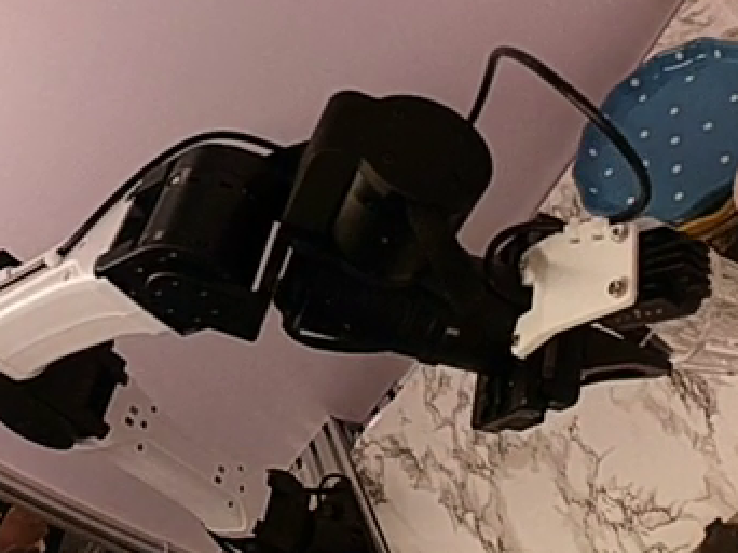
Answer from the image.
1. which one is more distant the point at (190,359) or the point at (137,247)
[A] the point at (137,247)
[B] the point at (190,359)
[B]
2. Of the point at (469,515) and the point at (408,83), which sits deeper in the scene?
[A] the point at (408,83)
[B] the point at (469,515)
[A]
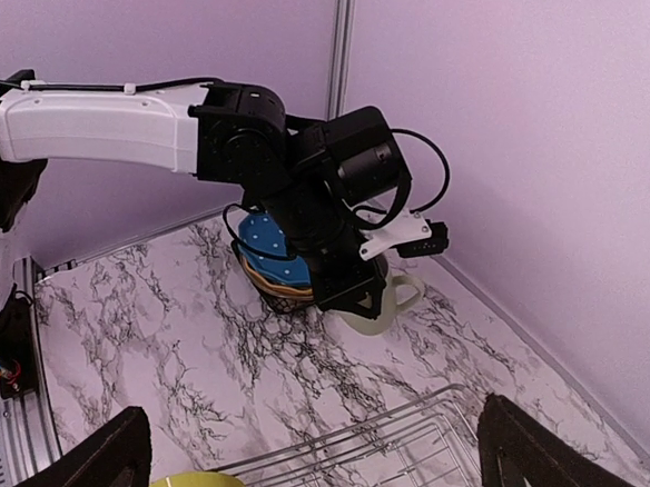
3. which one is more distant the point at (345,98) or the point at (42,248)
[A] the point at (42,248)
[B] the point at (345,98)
[B]
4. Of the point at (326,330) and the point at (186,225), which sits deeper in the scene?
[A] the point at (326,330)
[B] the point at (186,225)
[B]
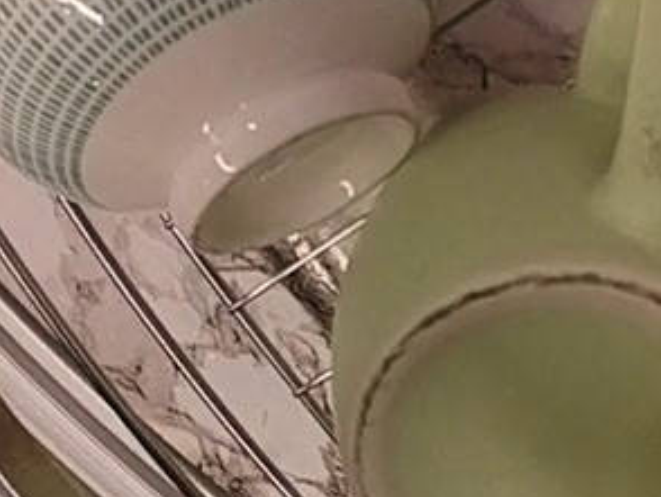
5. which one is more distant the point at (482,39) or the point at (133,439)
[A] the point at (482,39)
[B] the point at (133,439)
[B]
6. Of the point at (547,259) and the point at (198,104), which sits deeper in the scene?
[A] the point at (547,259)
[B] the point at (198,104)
[B]
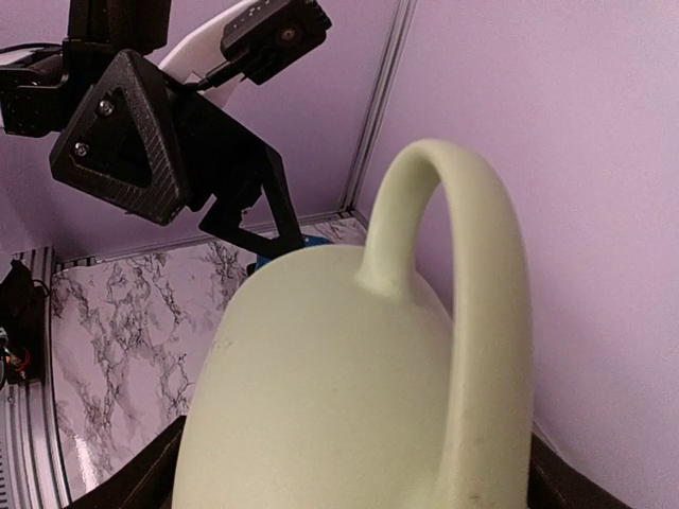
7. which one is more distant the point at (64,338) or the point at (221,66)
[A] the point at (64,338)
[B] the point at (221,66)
[A]
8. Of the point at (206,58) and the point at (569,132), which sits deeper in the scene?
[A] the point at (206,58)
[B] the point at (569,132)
[B]
